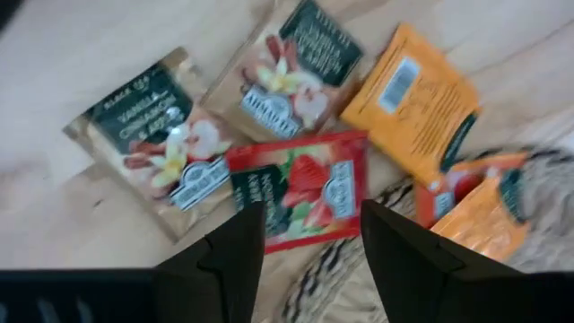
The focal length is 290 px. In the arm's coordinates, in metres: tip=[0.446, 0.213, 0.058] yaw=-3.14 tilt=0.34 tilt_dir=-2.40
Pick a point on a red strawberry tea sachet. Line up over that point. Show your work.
Red strawberry tea sachet: at (301, 174)
Spot straight below the gripper: (284, 188)
Offset right in the image: about 0.009 m
Offset up in the image: about 0.007 m
Image right, in the arm's axes = (cos(yaw), sin(yaw)) = (cos(-3.14), sin(-3.14)) = (-1.000, -0.002)
Image up, in the arm's axes = (-sin(yaw), cos(yaw)) = (0.002, -1.000)
Move = offset right * image right + offset up * image up = 0.009 * (-1.000, -0.002) + 0.007 * (0.002, -1.000) = (-0.009, -0.007) m
Goal = tip + move = (0.446, 0.213) + (-0.009, -0.007) = (0.437, 0.206) m
Length of the move = sqrt((-0.009)^2 + (-0.007)^2) = 0.011 m
Lined up already (within 0.02 m)? 0.011 < 0.02, so yes
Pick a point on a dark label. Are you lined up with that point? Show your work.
Dark label: at (329, 54)
Spot straight below the gripper: (284, 188)
Offset right in the image: about 0.023 m
Offset up in the image: about 0.071 m
Image right, in the arm's axes = (cos(yaw), sin(yaw)) = (cos(-3.14), sin(-3.14)) = (-1.000, -0.002)
Image up, in the arm's axes = (-sin(yaw), cos(yaw)) = (0.002, -1.000)
Move = offset right * image right + offset up * image up = 0.023 * (-1.000, -0.002) + 0.071 * (0.002, -1.000) = (-0.023, -0.071) m
Goal = tip + move = (0.446, 0.213) + (-0.023, -0.071) = (0.423, 0.142) m
Length of the move = sqrt((-0.023)^2 + (-0.071)^2) = 0.075 m
Lined up (within 0.02 m)? 0.075 >= 0.02, so no
